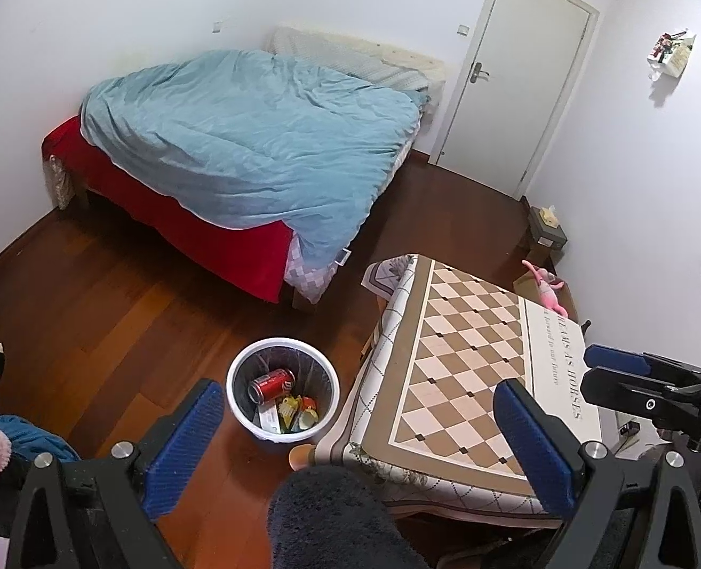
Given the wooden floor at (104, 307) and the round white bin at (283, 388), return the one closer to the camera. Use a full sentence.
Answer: Comparing the wooden floor at (104, 307) and the round white bin at (283, 388), the smaller distance from the camera belongs to the round white bin.
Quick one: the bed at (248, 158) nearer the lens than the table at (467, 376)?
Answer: Nope
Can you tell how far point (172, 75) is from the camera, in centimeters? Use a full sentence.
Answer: In camera coordinates, point (172, 75) has a depth of 140.3 cm.
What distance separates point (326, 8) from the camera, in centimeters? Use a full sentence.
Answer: Along the camera's viewing axis, point (326, 8) is 208.6 cm out.
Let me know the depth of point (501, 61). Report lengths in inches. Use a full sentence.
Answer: The distance between the lens and point (501, 61) is 79.2 in.
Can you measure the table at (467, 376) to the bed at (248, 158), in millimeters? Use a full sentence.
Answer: The vector from the table at (467, 376) to the bed at (248, 158) has a length of 776 mm.
